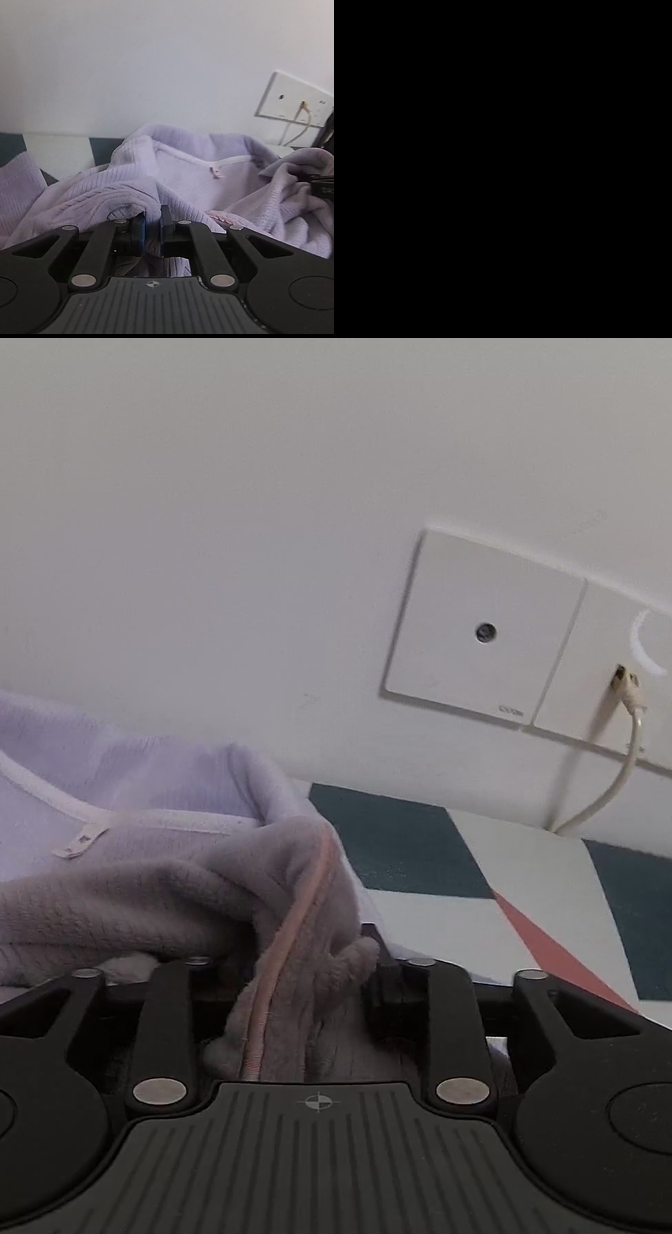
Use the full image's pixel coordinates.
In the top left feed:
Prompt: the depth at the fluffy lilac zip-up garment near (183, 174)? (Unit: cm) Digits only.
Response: 30.7

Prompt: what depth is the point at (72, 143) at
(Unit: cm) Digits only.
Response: 29.9

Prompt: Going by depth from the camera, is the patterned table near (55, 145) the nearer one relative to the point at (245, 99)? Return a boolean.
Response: true

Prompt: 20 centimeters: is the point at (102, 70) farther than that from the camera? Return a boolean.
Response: true

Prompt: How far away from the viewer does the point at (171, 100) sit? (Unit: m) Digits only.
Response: 0.334

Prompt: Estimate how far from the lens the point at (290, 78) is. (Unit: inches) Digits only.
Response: 15.3

